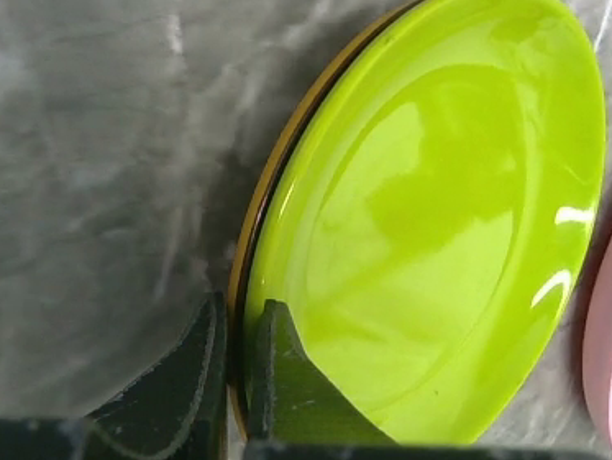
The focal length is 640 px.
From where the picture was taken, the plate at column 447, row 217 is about 20.2 centimetres away.
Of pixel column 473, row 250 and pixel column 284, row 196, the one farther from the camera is pixel column 473, row 250.
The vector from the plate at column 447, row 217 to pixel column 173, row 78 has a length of 10.0 centimetres.
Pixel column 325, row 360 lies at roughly 18.2 centimetres from the camera.
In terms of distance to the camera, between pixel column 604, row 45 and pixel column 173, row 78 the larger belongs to pixel column 604, row 45.
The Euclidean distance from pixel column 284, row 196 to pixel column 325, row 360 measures 6.3 centimetres.
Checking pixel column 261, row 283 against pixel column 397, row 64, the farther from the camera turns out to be pixel column 397, row 64.
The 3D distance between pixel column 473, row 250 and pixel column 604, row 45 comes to 10.2 centimetres.
